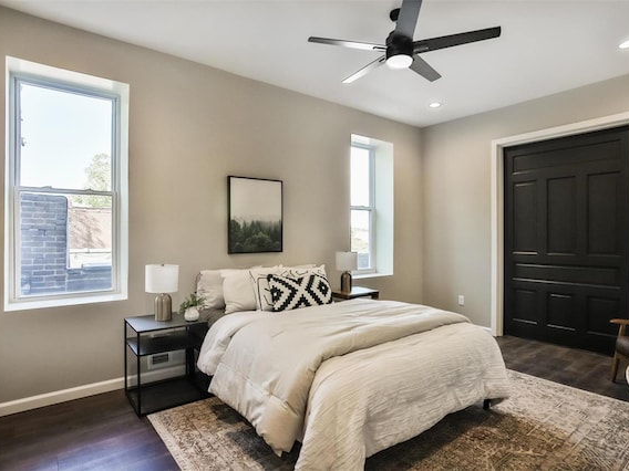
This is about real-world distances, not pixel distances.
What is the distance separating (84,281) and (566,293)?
487 centimetres

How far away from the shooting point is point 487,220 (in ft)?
15.4

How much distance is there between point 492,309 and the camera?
15.3 ft

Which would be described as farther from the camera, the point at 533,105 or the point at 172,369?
the point at 533,105

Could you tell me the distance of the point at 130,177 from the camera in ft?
10.2

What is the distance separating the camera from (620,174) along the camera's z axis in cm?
372

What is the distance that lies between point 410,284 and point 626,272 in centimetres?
243

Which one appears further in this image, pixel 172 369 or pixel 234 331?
pixel 172 369

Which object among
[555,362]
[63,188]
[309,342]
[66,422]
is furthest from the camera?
[555,362]

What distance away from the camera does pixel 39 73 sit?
2.92m

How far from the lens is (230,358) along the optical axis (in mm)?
2469

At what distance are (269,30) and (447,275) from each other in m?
3.80

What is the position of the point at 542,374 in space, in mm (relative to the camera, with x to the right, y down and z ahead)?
(2080, 1269, 3360)

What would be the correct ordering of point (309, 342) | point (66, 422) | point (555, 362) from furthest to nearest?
point (555, 362), point (66, 422), point (309, 342)

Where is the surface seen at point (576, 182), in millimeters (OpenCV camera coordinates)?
(2895, -581, 4055)

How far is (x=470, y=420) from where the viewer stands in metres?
2.51

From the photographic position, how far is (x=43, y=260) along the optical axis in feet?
9.71

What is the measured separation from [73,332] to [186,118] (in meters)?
1.99

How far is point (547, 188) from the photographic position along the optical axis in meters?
4.29

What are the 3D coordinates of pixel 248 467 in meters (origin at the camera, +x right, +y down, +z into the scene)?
(-0.35, 1.26, 2.03)

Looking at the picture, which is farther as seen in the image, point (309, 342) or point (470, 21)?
point (470, 21)

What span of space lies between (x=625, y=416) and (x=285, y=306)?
2.54 metres

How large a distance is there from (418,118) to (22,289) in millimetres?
4669
